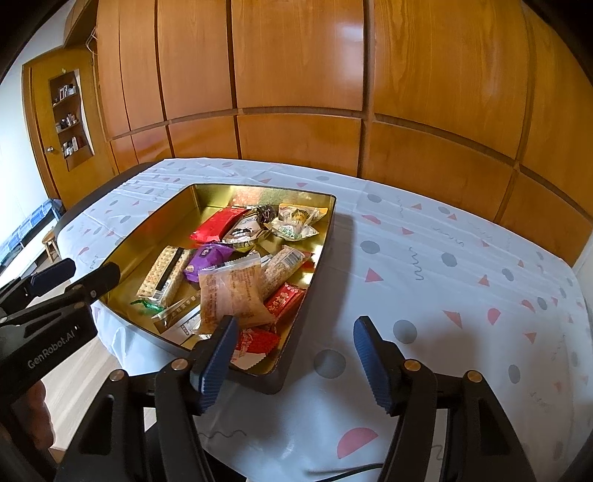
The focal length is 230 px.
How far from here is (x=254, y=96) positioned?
1.675ft

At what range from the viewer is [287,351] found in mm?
176

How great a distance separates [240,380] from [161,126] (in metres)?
1.002

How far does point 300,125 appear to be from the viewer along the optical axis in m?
0.522

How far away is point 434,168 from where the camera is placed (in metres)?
0.431

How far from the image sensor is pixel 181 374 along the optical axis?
66 millimetres

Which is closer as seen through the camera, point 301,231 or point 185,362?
point 185,362

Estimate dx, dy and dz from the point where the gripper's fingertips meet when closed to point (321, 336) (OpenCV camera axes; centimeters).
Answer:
(2.6, 4.4, 10.0)

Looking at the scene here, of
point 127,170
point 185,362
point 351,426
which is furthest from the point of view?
point 127,170

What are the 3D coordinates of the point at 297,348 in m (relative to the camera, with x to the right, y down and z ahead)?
(0.002, 0.090, 0.218)

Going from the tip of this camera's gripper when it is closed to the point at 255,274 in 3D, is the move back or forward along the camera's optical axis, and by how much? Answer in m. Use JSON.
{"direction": "forward", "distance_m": 0.107}

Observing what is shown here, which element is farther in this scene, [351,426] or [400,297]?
[400,297]

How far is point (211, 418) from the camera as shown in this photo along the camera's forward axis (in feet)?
0.538

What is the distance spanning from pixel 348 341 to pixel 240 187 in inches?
11.80

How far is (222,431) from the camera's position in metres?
0.156

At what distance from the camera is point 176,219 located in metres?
0.376

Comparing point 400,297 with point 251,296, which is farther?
point 400,297

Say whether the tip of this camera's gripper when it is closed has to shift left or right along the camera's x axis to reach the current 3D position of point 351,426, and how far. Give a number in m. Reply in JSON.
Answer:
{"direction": "right", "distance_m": 0.048}

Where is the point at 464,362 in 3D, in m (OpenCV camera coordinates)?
(0.194, 0.118, 0.188)

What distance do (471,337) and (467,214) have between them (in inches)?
13.28

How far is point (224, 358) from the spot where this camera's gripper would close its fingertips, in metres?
0.053

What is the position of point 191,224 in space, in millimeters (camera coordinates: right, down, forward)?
(-188, -63, 380)

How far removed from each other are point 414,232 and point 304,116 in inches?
15.33

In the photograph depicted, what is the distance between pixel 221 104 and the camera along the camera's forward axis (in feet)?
1.854

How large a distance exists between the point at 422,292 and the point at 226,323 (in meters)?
0.262

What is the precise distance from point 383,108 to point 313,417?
561 millimetres

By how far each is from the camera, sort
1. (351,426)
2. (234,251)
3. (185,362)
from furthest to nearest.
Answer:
(234,251), (351,426), (185,362)
